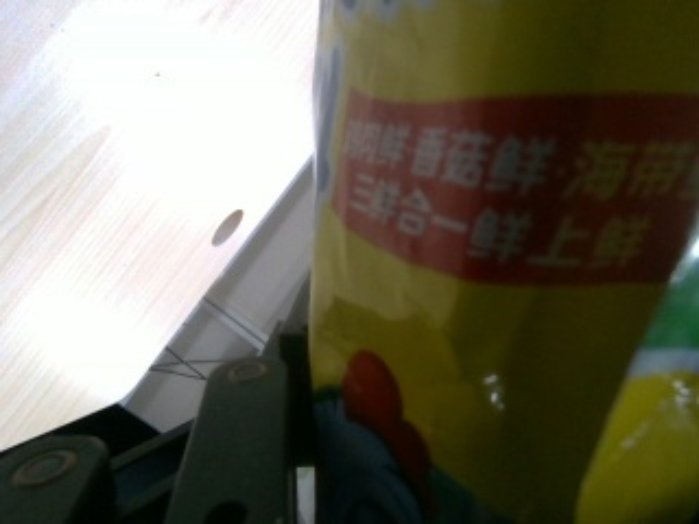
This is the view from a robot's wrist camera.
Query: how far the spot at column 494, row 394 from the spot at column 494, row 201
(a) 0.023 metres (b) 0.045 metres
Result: a
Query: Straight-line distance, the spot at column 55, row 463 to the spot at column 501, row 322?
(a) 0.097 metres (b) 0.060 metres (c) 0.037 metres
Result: b
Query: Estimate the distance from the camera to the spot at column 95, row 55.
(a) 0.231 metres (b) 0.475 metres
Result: a
